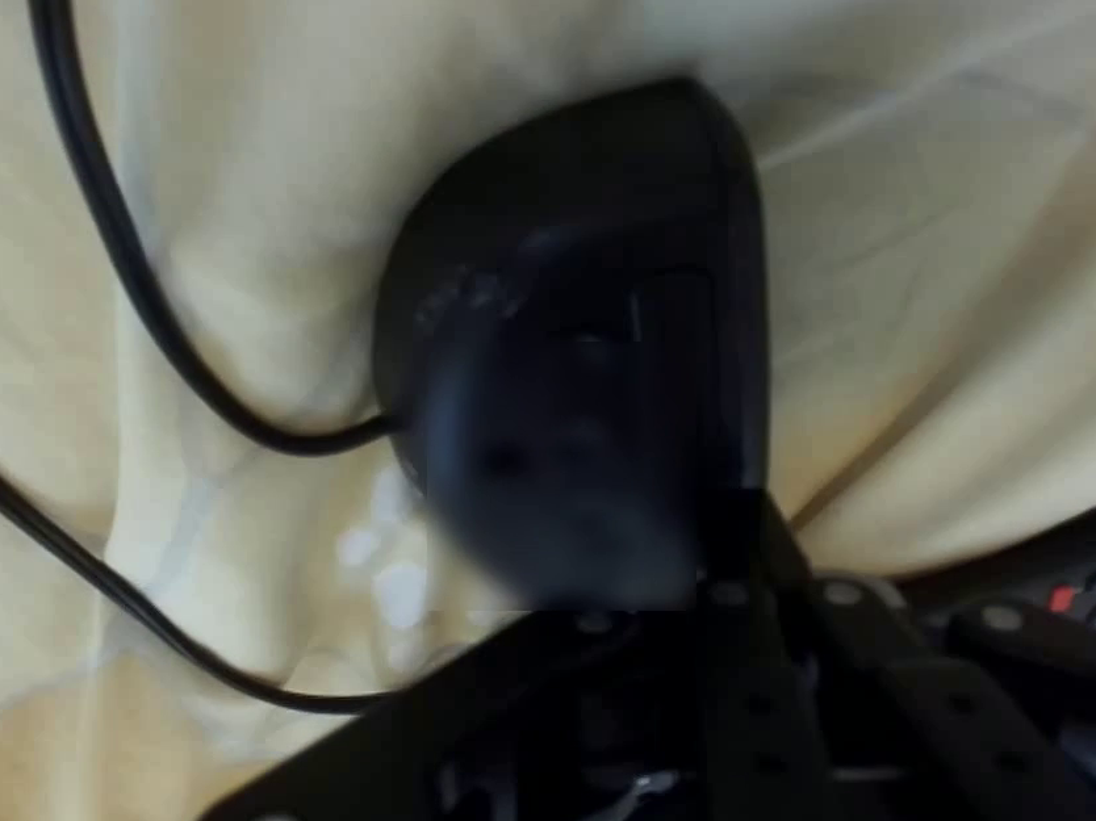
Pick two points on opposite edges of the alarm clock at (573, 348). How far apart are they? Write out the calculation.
True size ≈ 6.5 cm
Edge pixels: (374, 357), (765, 340)
Size in the image = sqrt((765 - 374)^2 + (357 - 340)^2) = 391 px
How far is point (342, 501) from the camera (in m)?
0.194
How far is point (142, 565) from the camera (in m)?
0.198
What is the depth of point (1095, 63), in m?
0.165
